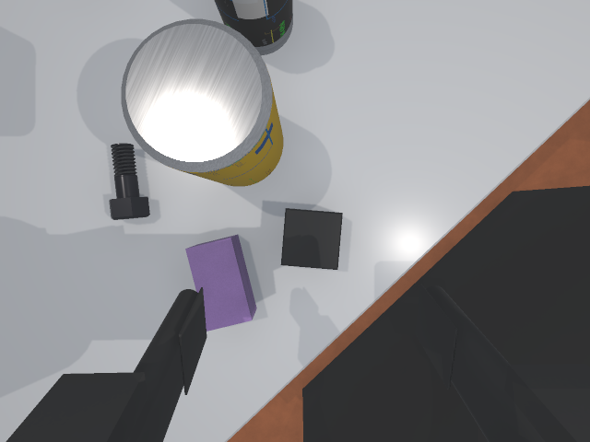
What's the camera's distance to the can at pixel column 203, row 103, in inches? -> about 6.1 inches
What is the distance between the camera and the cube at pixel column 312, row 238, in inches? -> about 9.5 inches
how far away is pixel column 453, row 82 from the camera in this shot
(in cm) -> about 27.4 centimetres
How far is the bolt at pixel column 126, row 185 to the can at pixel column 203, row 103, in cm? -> about 13.4 centimetres
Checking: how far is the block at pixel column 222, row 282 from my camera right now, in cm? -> about 25.2 centimetres
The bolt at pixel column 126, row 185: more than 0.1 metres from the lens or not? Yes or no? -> yes
